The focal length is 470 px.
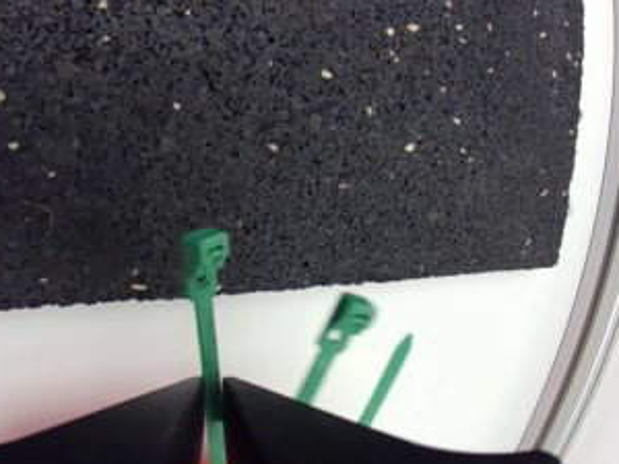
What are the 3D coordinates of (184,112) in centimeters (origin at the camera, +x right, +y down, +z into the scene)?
(-3.9, -3.9, 14.2)

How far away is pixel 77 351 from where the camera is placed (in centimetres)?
15.6

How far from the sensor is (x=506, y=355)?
301 millimetres

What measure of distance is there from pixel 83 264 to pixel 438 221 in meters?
0.151

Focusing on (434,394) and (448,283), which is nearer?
(448,283)

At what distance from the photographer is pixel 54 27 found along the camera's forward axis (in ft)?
0.377

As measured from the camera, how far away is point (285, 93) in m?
0.157

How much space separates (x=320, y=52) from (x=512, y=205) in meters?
0.137

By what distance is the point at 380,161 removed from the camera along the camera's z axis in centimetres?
18.5

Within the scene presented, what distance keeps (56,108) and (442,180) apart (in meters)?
0.158

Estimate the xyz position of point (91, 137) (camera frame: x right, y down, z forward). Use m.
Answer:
(-0.065, -0.030, 0.130)

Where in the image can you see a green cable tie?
(205, 269)

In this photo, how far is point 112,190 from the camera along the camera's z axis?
0.138 meters

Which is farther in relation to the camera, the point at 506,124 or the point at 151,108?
the point at 506,124

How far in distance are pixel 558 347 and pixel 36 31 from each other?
40.4cm

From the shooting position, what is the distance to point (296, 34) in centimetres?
15.3

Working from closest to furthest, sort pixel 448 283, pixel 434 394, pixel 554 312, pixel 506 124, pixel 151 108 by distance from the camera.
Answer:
pixel 151 108
pixel 506 124
pixel 448 283
pixel 434 394
pixel 554 312

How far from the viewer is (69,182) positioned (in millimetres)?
130
